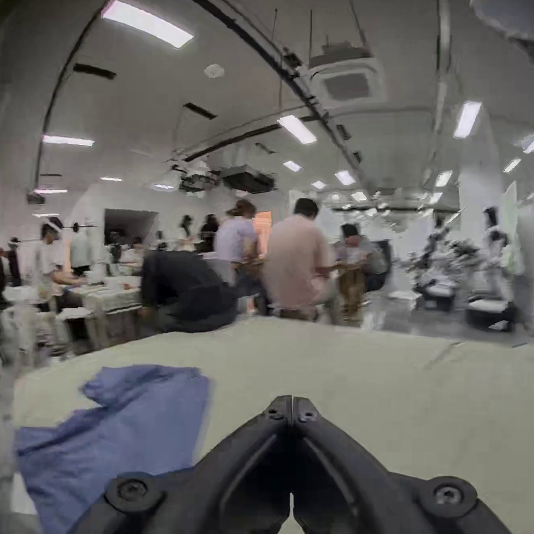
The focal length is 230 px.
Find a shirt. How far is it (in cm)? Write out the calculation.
Pixel: (297, 250)
Edges: (290, 308), (307, 218)
Size in the image = sqrt((307 - 290)^2 + (308 - 218)^2) = 92 px
Physical size: about 62.3 cm
Distance = focal length * physical size / size in the image = 230 * 62.3 / 92 = 155.8 cm
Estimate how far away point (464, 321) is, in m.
2.523
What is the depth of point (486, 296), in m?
2.269
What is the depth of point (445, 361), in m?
0.613
